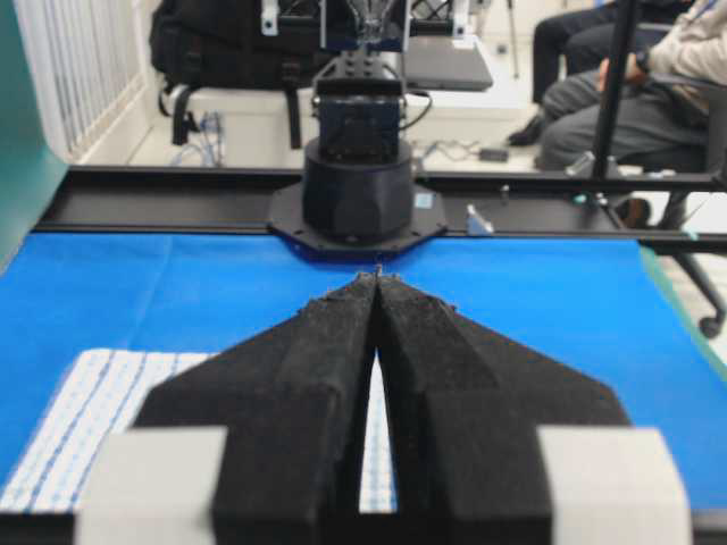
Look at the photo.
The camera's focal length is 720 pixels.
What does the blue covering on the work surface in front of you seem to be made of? It seems to be made of fabric or a similar thin, flexible sheet.
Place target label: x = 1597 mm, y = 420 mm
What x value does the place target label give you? 1597 mm
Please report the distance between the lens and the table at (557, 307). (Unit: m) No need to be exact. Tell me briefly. About 0.73 m from the camera.
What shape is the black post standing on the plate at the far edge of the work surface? Its lower part is a round, upright cylinder.
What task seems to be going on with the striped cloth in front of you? You seem to be reaching over the cloth with your gripper, perhaps to handle or fold it, though the exact task isn't clear.
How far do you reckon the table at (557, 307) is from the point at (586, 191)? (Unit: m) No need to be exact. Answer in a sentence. I get 0.31 m.
